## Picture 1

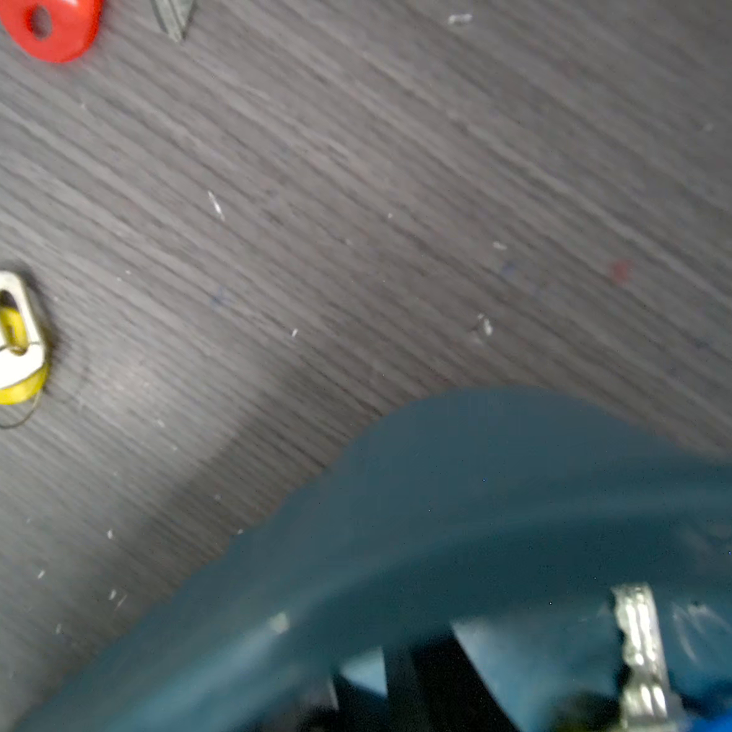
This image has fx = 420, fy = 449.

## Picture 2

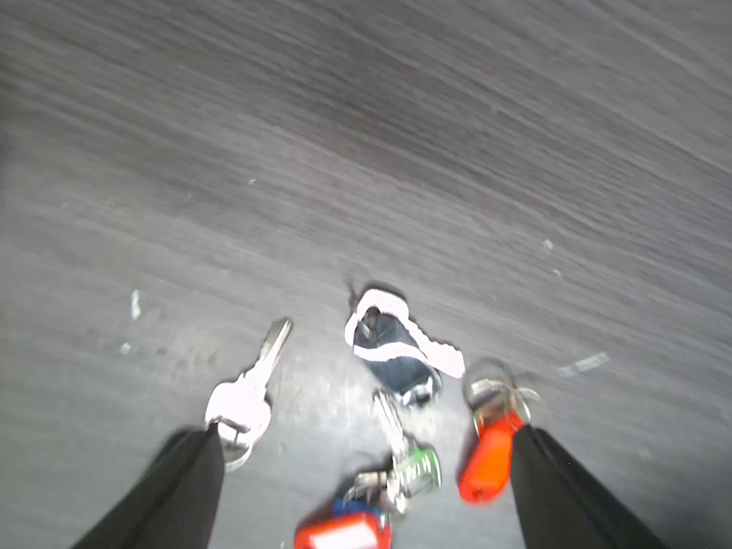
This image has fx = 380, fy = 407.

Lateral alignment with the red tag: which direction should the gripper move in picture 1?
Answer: Left
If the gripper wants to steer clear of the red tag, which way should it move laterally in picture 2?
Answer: Left
